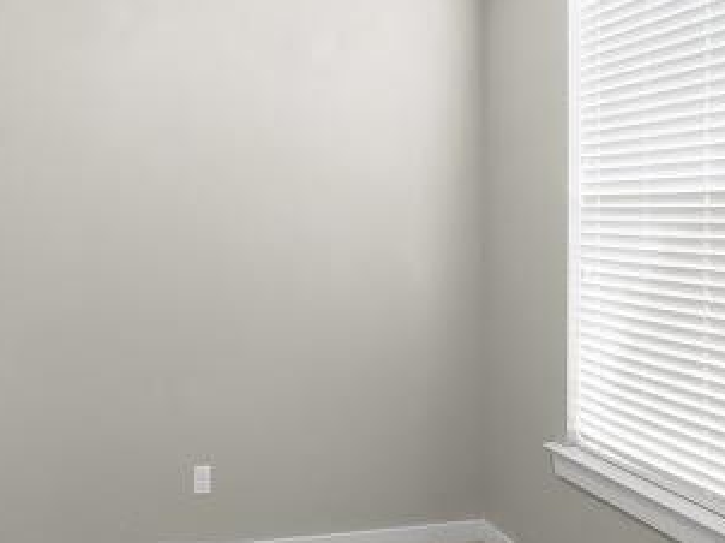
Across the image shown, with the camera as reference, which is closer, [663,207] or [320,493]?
[663,207]

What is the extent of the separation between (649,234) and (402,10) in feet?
4.79

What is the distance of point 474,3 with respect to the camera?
3.73m

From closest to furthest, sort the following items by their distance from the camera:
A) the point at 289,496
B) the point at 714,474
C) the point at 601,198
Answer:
1. the point at 714,474
2. the point at 601,198
3. the point at 289,496

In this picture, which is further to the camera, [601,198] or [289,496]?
[289,496]

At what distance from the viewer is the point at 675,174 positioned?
8.80 feet

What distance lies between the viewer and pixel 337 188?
3580 mm

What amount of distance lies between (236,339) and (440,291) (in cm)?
90

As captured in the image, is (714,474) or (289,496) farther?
(289,496)

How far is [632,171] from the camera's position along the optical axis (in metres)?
2.88

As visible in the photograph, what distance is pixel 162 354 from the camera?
11.0 feet

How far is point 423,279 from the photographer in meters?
3.73

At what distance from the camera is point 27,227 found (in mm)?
3151

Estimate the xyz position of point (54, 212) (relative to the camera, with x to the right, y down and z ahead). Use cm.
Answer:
(-118, -22, 318)

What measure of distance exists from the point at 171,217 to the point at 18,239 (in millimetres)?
593

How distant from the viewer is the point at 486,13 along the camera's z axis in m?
3.72

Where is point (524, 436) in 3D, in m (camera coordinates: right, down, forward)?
(0.62, 0.64, 3.54)

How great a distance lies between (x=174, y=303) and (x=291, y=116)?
35.3 inches

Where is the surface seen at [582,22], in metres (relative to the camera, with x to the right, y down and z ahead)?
(0.76, -0.87, 3.09)

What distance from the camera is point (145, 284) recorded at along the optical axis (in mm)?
3328

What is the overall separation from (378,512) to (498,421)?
63cm

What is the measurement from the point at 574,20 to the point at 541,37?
0.71 ft

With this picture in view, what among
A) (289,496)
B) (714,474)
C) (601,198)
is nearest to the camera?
(714,474)
